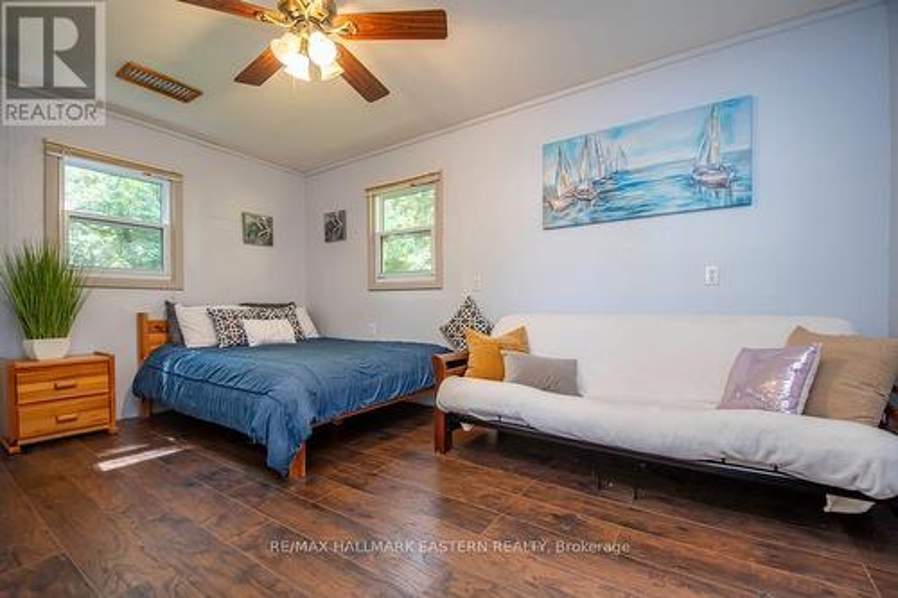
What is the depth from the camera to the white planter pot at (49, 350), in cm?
253.7
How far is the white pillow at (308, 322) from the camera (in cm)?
405.9
